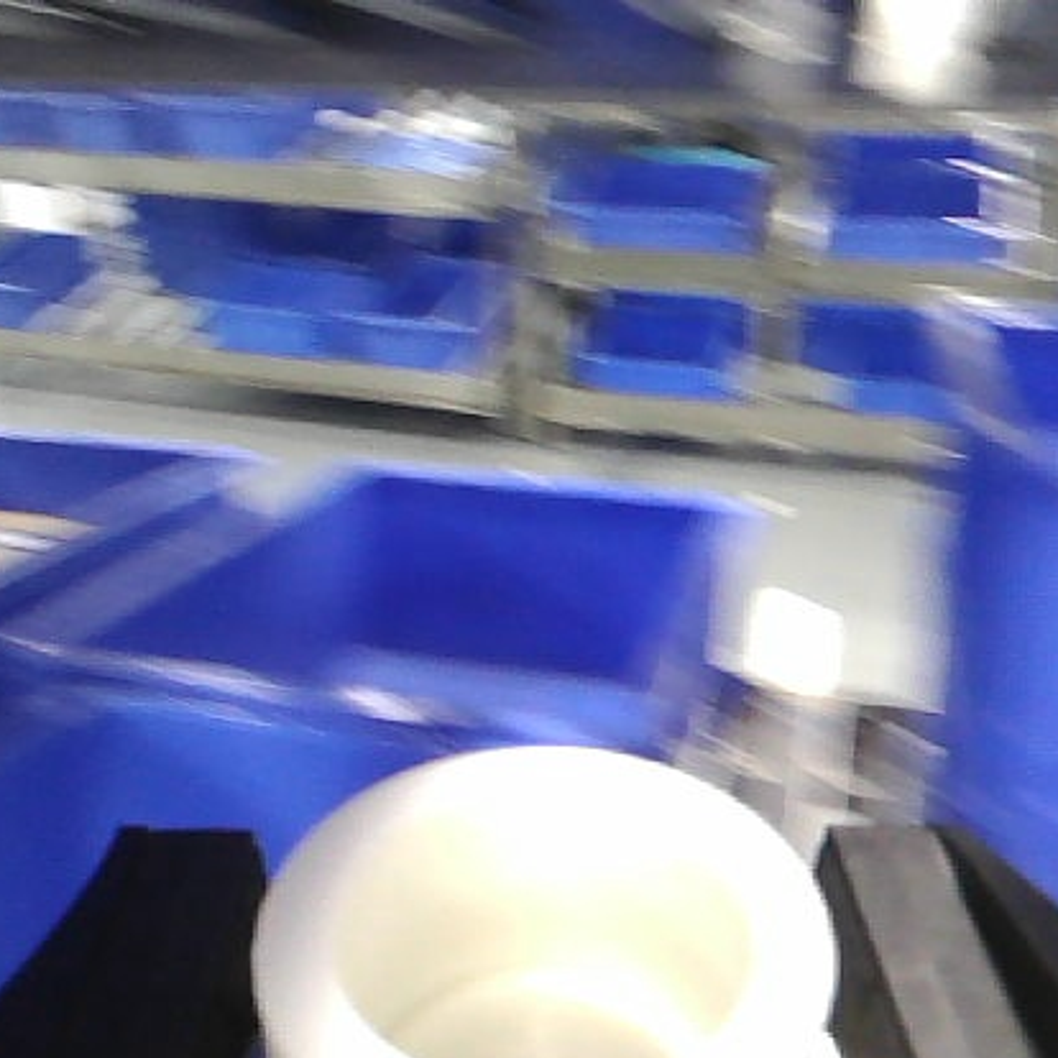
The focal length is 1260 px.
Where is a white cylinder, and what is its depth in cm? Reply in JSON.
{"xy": [512, 918], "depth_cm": 11.9}
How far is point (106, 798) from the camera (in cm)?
62.5
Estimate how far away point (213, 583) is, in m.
0.830
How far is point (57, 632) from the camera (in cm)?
69.2
